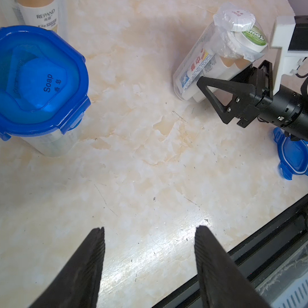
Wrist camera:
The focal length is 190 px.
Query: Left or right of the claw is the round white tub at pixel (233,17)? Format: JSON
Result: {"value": "right"}
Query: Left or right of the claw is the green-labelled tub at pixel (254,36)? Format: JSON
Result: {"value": "right"}
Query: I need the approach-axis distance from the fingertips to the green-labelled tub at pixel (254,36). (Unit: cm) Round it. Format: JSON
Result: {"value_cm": 21}
